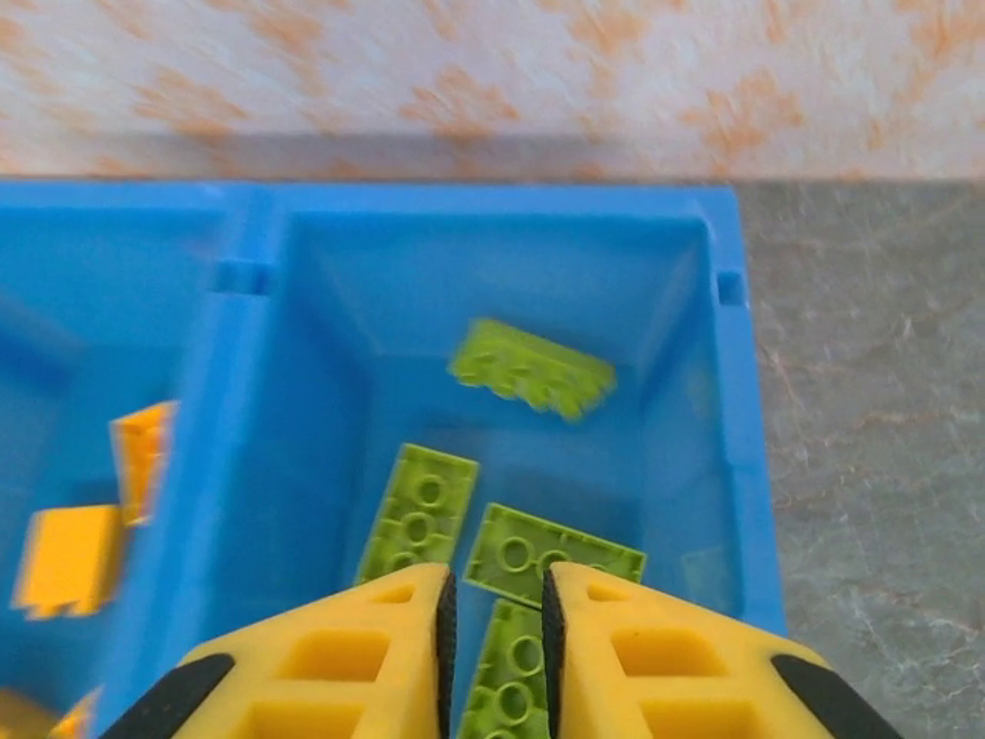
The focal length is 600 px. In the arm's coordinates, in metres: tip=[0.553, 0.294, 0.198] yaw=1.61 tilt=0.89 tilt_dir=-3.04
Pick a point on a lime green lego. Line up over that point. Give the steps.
Lime green lego: at (505, 681)
Going straight down, the gripper lands at: (530, 619)
Error right in the image ≈ -0.009 m
Error up in the image ≈ -0.021 m
Image right, in the arm's axes = (cos(yaw), sin(yaw)) = (cos(1.61), sin(1.61)) = (-0.039, 0.999)
Image up, in the arm's axes = (-sin(yaw), cos(yaw)) = (-0.999, -0.039)
Move = error right × image right + error up × image up = -0.009 × (-0.039, 0.999) + (-0.021) × (-0.999, -0.039) = (0.021, -0.008) m
New position = tip + move = (0.553, 0.294) + (0.021, -0.008) = (0.574, 0.286) m
Length of the move = √(0.021² + (-0.008)²) = 0.022 m
Lined up before the move (within 0.02 m)? 0.022 ≥ 0.02, so no
